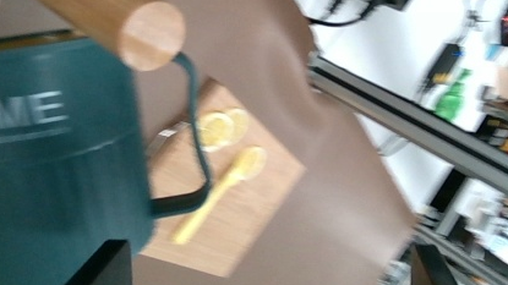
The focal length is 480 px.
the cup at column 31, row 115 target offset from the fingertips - 0.08 m to the left, 0.05 m up, 0.00 m forward.
